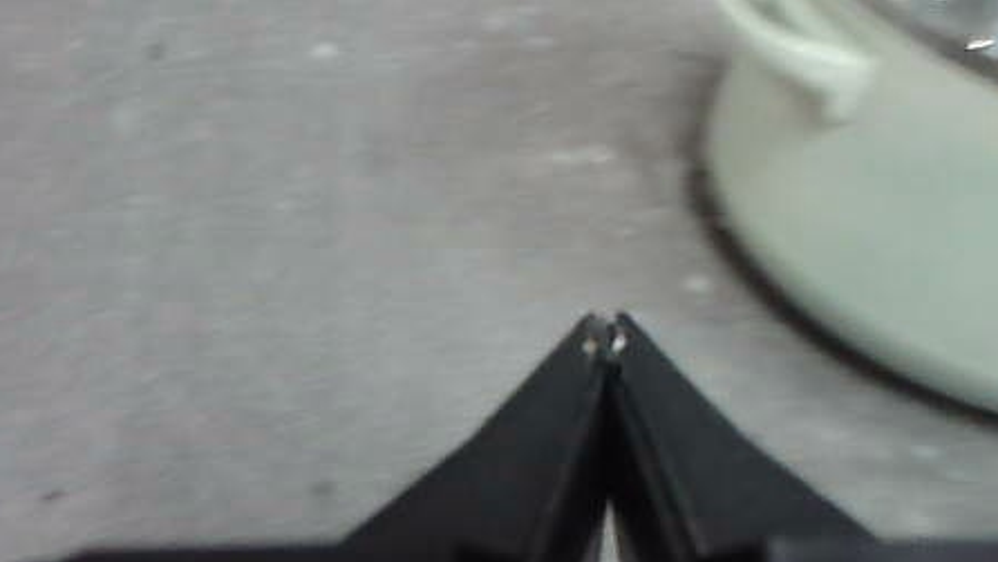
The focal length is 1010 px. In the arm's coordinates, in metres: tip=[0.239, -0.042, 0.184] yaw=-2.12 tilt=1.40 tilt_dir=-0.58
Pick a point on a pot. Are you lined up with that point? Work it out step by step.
Pot: at (925, 211)
Where the gripper would land if lowered straight down: below the picture
Error right in the picture ≈ 0.127 m
Error up in the picture ≈ 0.183 m
Picture right, in the arm's axes = (cos(yaw), sin(yaw)) = (cos(-2.12), sin(-2.12)) = (-0.522, -0.853)
Picture up, in the arm's axes = (-sin(yaw), cos(yaw)) = (0.853, -0.522)
Move = error right × picture right + error up × picture up = 0.127 × (-0.522, -0.853) + 0.183 × (0.853, -0.522) = (0.090, -0.204) m
Goal = tip + move = (0.239, -0.042) + (0.090, -0.204) = (0.329, -0.246) m
Length of the move = √(0.090² + (-0.204)²) = 0.223 m
Lined up (within 0.02 m)? 0.223 ≥ 0.02, so no
